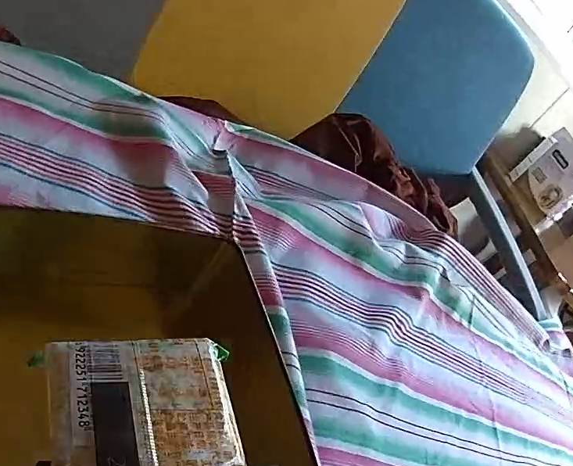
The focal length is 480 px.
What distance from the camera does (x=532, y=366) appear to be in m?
0.612

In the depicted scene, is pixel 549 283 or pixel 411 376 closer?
pixel 411 376

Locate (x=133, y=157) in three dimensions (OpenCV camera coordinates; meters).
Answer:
(-0.108, -0.057, 0.335)

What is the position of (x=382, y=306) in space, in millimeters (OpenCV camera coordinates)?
(82, 58, 399)

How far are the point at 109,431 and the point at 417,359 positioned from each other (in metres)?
0.351

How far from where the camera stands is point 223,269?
255 millimetres

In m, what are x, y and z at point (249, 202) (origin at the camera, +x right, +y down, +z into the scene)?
(-0.028, -0.024, 0.378)

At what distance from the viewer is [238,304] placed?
0.801ft

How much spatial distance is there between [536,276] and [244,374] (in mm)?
1036

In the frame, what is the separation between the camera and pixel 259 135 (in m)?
0.530

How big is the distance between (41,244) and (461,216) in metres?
1.607

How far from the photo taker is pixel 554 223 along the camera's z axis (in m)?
1.524

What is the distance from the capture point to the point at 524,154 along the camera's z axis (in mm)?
1467

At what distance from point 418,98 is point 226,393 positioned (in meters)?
0.957

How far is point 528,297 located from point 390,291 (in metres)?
0.571

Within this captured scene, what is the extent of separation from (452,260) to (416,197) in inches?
7.45

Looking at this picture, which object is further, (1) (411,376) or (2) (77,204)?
(1) (411,376)

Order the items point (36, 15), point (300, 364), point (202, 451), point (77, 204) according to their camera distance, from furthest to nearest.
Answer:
point (36, 15) → point (300, 364) → point (77, 204) → point (202, 451)

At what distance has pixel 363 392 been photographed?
321 mm

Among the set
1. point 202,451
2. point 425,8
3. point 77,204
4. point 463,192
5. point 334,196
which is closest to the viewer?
point 202,451

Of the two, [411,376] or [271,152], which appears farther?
[271,152]

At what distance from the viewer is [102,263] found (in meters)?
0.233

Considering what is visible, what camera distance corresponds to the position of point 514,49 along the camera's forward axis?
966 millimetres
